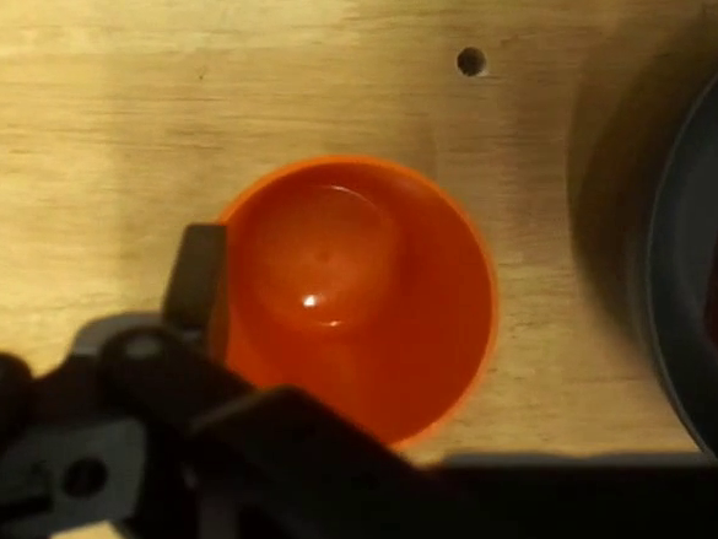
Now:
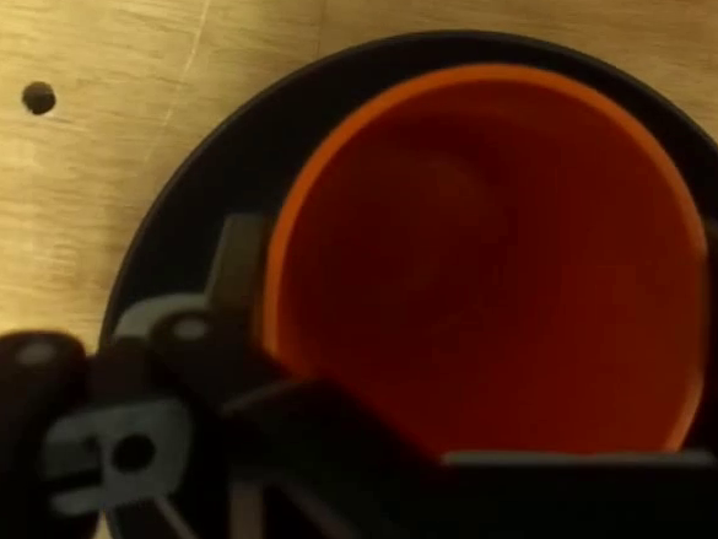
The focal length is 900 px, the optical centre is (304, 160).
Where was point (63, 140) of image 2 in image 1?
[496, 94]
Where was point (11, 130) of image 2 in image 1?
[453, 92]
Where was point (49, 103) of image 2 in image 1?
[480, 64]
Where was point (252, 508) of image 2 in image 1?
on the gripper
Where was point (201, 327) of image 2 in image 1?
on the gripper
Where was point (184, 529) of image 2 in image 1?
on the gripper
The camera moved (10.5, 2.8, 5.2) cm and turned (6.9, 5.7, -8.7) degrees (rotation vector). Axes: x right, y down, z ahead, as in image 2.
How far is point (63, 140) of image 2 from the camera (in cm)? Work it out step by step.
Match in image 1: (496, 94)
Lens distortion: small
Without the rotation = (496, 94) rotated by (-6.9, -5.7, 8.7) degrees = (404, 225)
Shift in x = 404 - 63 = 341 px
Pixels from centre = 404 - 304 = 100 px
Depth = (focal length * move right - pixels from centre * move ahead) / shift = (900 * 10.5 - 100 * 5.2) / 341 = (9450 - 520) / 341 = 8930 / 341 = 26.2 cm
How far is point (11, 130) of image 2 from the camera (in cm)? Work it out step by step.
Match in image 1: (453, 92)
Lens distortion: small
Without the rotation = (453, 92) rotated by (-6.9, -5.7, 8.7) degrees = (363, 217)
Shift in x = 363 - 11 = 352 px
Pixels from centre = 363 - 304 = 59 px
Depth = (focal length * move right - pixels from centre * move ahead) / shift = (900 * 10.5 - 59 * 5.2) / 352 = (9450 - 306.8) / 352 = 9143.2 / 352 = 26.0 cm
